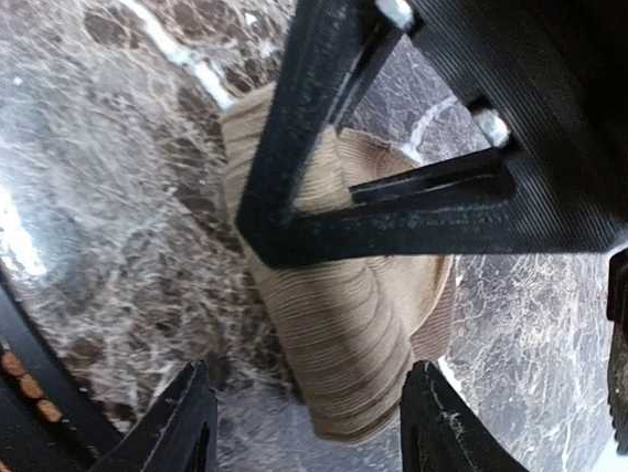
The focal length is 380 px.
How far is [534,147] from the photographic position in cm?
4.3

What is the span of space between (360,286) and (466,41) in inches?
2.50

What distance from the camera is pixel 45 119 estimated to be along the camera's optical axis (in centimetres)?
7.9

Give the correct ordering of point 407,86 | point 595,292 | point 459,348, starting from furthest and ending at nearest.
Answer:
point 595,292 → point 459,348 → point 407,86

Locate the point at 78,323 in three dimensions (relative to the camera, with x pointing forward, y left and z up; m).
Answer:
(0.086, 0.063, -0.023)

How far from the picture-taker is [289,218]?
3.22 inches

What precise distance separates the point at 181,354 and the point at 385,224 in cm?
7.0

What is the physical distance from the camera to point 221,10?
0.100 meters

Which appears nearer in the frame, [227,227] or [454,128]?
[227,227]

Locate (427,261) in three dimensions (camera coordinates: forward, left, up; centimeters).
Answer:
(12.2, -3.8, -0.8)

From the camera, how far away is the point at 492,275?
16.6 centimetres

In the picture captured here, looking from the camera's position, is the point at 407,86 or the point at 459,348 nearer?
the point at 407,86

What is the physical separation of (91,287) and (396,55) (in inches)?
5.15

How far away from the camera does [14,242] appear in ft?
0.253

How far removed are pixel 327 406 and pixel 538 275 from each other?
15.7 centimetres

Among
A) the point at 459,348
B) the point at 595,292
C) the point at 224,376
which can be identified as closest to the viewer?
the point at 224,376

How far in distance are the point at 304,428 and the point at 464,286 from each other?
3.52 inches

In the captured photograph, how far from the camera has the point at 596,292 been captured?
245mm

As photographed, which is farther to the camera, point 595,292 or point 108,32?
point 595,292

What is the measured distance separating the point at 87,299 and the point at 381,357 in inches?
3.15

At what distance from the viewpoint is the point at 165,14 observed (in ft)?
0.302

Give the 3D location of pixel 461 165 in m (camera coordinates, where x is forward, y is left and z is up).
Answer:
(0.087, -0.036, 0.017)

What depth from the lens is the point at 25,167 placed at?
78 millimetres
